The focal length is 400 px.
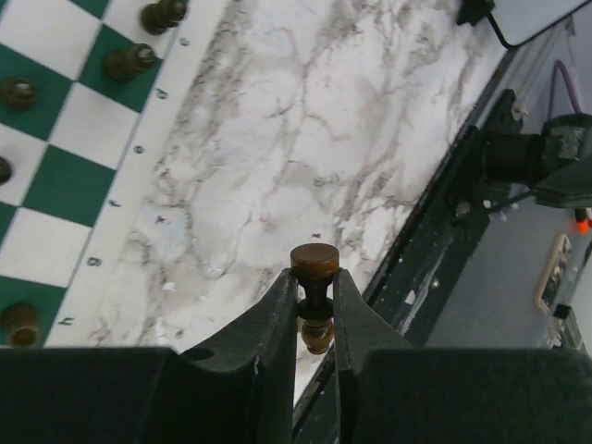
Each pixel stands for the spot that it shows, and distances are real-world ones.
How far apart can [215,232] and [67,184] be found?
96mm

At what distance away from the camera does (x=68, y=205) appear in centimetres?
24.0

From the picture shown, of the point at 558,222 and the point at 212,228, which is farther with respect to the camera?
the point at 558,222

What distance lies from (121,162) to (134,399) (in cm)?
24.3

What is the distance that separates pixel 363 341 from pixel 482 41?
1.662ft

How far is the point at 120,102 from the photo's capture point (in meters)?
0.247

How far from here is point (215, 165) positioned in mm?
291

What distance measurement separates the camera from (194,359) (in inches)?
2.83

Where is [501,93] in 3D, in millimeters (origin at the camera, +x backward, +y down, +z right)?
(-514, -173, 277)

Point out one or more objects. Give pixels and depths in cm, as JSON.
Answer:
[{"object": "green-and-white board", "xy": [43, 122], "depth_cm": 22.7}]

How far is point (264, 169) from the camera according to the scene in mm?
315

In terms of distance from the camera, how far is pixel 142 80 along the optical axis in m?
0.253

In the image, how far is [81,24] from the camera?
0.230 m

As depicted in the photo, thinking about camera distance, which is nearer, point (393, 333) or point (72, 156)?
point (393, 333)

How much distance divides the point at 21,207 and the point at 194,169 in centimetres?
9.9

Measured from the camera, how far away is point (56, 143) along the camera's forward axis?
23.2 centimetres

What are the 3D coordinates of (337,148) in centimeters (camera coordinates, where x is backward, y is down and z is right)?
(-35.6, -6.5, 3.7)
